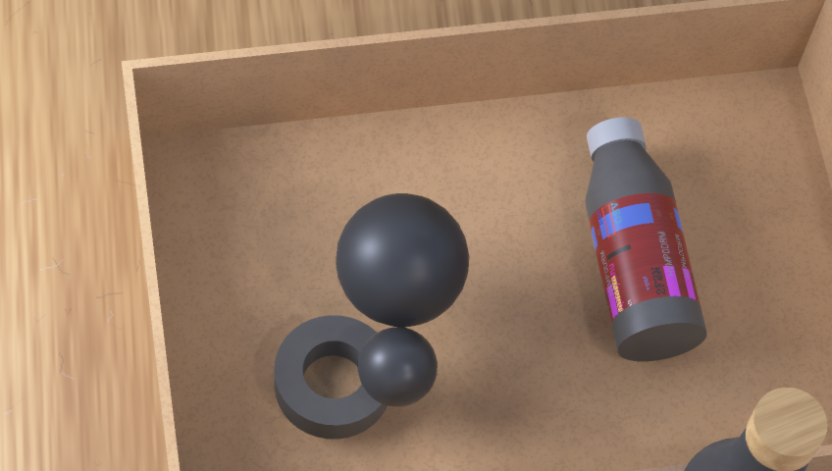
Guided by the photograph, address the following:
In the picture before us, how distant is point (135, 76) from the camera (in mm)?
1123

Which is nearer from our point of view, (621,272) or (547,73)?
(621,272)

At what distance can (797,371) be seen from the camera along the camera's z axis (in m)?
1.141

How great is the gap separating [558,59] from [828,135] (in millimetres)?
153

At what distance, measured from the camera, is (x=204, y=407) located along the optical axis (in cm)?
111.2

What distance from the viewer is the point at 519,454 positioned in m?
1.110

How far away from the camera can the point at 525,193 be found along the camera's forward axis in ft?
3.868

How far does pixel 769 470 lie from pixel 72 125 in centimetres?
46.9

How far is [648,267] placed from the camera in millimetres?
1111

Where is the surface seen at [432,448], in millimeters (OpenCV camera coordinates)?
(8, 109, 1109)

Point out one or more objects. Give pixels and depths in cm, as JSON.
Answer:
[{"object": "ball", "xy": [402, 260], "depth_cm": 105.6}]

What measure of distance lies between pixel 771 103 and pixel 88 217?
382mm

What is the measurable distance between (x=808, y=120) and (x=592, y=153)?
0.441 ft

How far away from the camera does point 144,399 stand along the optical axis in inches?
43.89

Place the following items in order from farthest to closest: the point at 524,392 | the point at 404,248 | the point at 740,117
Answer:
the point at 740,117, the point at 524,392, the point at 404,248

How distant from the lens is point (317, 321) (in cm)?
111.6

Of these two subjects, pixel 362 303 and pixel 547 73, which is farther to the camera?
pixel 547 73

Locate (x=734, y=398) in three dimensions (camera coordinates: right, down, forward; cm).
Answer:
(16.5, 8.5, 113.2)
